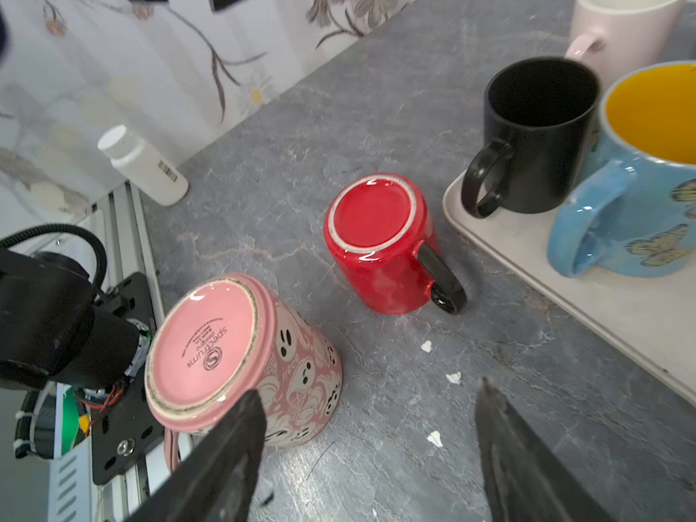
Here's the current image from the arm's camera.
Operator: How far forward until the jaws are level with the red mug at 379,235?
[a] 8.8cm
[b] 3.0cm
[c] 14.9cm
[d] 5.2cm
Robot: c
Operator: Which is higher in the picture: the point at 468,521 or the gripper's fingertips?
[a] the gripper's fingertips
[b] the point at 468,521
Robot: a
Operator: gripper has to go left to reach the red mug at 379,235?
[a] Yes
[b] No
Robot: b
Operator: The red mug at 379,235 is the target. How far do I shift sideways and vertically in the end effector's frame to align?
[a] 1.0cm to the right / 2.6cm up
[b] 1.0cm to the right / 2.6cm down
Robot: b
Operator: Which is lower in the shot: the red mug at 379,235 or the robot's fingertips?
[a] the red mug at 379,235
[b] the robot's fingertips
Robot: b
